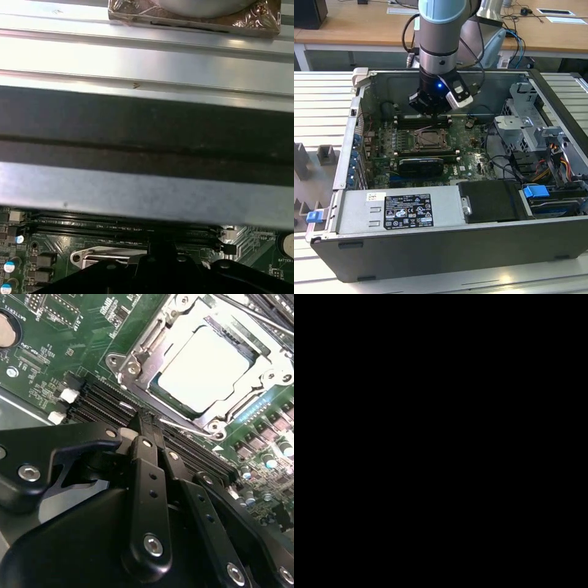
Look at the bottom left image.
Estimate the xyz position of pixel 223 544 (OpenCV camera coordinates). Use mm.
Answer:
(23, 32, 76)

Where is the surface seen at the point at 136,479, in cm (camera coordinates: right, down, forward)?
(-0.4, 1.4, 8.6)

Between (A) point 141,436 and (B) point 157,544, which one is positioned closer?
(B) point 157,544

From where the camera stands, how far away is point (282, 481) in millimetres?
211

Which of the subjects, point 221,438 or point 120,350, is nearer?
point 120,350

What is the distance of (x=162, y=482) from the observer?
93 millimetres

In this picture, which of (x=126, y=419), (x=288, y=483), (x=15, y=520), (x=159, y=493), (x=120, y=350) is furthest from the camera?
(x=288, y=483)

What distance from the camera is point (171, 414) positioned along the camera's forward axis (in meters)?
0.17

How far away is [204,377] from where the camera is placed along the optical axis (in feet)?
0.49

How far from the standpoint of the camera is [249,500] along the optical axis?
0.21 m

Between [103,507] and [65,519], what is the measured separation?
0.045 feet

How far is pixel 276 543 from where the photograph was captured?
0.312 ft

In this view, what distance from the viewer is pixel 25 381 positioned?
161 mm

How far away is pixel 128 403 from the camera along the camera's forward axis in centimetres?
16.9

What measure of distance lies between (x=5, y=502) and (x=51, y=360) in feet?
0.38

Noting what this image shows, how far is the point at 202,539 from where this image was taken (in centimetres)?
7.5

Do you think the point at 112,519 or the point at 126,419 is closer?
the point at 112,519

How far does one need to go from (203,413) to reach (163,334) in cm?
5.9

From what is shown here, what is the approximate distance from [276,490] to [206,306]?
0.546 ft

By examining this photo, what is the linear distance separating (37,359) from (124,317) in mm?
63

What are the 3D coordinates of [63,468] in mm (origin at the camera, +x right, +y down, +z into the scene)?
(-32, 11, 92)

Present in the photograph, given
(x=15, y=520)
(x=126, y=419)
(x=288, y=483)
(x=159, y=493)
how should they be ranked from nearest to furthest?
(x=15, y=520), (x=159, y=493), (x=126, y=419), (x=288, y=483)

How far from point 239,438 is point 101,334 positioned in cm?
12.2
